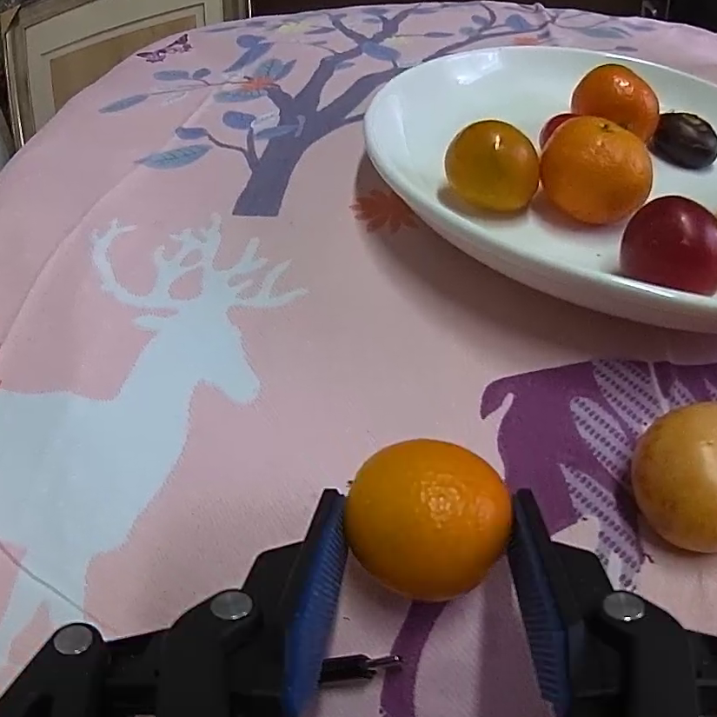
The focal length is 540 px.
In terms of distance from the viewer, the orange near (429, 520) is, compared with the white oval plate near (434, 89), closer.
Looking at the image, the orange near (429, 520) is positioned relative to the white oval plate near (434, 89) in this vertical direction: down.
